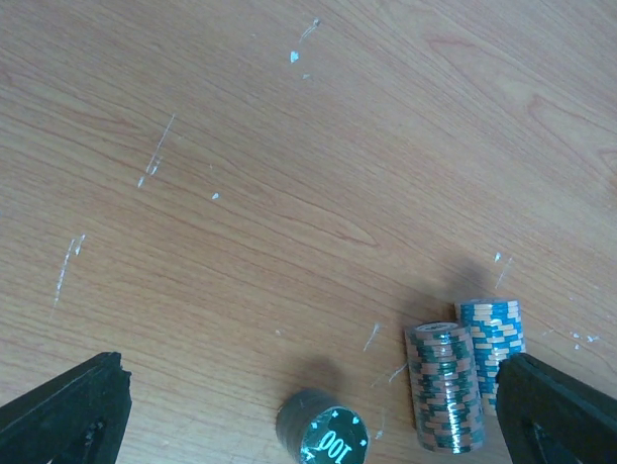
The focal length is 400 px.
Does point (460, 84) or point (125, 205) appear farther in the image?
point (460, 84)

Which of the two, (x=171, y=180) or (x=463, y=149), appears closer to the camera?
(x=171, y=180)

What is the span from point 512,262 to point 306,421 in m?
0.202

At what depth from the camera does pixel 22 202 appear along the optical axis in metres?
0.190

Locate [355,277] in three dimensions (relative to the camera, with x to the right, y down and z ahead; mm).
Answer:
(30, 29, 251)

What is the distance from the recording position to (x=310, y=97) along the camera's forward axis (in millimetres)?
257

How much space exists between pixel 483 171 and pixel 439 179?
0.142ft

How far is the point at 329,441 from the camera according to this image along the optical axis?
19.6 centimetres

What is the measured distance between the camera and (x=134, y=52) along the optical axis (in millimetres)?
220

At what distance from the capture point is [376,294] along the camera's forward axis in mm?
255

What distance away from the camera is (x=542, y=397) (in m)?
0.076

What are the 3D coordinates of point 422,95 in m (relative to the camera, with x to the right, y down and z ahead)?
(0.084, -0.101, 0.292)

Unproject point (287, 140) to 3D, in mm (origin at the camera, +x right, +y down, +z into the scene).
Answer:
(-13, -57, 247)

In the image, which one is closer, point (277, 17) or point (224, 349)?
point (224, 349)

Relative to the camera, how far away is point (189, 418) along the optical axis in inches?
8.07

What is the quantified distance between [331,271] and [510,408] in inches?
6.39

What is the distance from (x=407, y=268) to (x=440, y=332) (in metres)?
0.052

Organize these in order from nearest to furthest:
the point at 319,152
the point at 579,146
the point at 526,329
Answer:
the point at 319,152 → the point at 526,329 → the point at 579,146

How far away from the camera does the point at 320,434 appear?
0.639 feet

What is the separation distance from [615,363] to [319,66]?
342 millimetres

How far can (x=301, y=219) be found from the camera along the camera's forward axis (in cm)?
24.3

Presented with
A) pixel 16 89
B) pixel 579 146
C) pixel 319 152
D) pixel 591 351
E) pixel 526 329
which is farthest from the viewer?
pixel 579 146

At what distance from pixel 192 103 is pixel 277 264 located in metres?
0.105
